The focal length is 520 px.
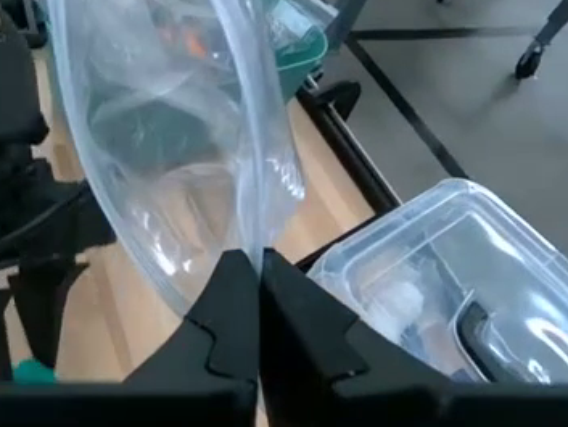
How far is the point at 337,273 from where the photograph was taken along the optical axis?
0.318 meters

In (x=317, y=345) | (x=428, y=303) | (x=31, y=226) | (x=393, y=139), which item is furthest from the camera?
(x=393, y=139)

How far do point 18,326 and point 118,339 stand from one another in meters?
0.078

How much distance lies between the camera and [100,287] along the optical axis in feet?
1.407

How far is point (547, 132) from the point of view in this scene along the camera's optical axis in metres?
2.194

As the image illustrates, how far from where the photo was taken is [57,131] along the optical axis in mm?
510

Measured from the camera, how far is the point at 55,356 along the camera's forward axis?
1.149ft

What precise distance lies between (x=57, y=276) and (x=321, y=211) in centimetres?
30.4

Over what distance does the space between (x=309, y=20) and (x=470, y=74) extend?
1911 millimetres

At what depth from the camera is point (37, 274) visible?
336 mm

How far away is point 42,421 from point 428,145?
195.3cm

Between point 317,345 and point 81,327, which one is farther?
point 81,327

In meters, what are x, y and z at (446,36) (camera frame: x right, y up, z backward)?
(0.716, 0.796, -2.428)

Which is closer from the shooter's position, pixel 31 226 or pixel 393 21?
pixel 31 226

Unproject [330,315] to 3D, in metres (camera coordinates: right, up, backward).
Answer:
(0.006, -0.014, -0.077)

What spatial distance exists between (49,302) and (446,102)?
6.526 feet

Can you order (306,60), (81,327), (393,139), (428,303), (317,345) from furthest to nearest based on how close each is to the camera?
(393,139) > (306,60) > (81,327) > (428,303) > (317,345)

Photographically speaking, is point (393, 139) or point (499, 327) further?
point (393, 139)

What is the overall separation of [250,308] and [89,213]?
0.810 ft

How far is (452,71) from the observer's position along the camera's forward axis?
225.0 cm

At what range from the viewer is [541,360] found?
33.1 centimetres

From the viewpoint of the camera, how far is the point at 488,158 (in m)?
1.968

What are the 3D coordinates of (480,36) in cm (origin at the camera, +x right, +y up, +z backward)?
(89.2, 82.0, -252.0)
